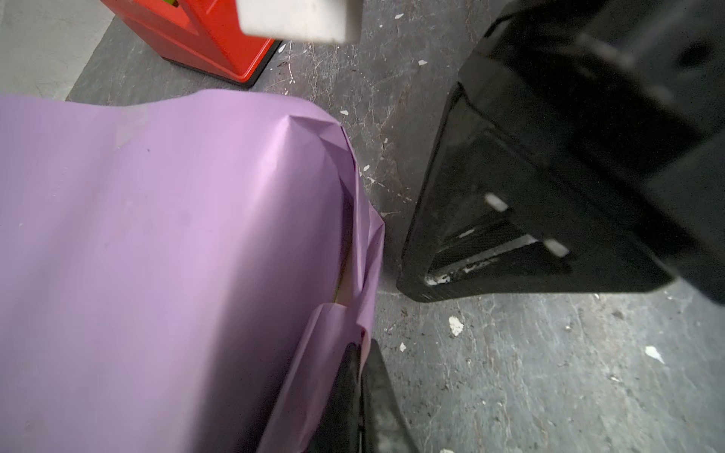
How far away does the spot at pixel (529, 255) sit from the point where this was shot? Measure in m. 0.085 metres
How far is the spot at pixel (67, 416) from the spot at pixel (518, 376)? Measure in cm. 15.7 centimetres
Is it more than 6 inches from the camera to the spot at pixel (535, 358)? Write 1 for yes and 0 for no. 0
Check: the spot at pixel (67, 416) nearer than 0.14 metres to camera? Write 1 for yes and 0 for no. 1
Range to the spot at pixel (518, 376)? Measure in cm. 10.8 centimetres
